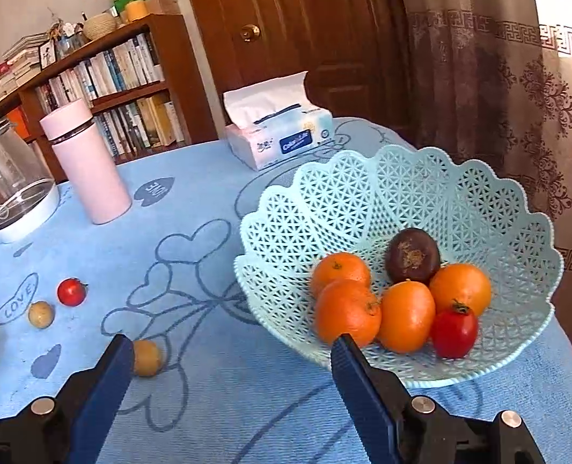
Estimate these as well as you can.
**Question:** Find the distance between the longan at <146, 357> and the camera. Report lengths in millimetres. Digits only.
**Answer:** 185

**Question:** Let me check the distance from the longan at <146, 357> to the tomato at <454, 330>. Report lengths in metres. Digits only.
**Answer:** 0.183

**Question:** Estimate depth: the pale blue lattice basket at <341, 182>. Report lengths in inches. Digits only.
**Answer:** 11.0

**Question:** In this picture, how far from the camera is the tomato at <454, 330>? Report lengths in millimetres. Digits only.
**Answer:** 151

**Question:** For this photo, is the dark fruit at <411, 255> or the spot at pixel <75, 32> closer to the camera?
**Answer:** dark fruit at <411, 255>

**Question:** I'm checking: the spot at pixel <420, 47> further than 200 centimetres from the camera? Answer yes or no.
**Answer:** no

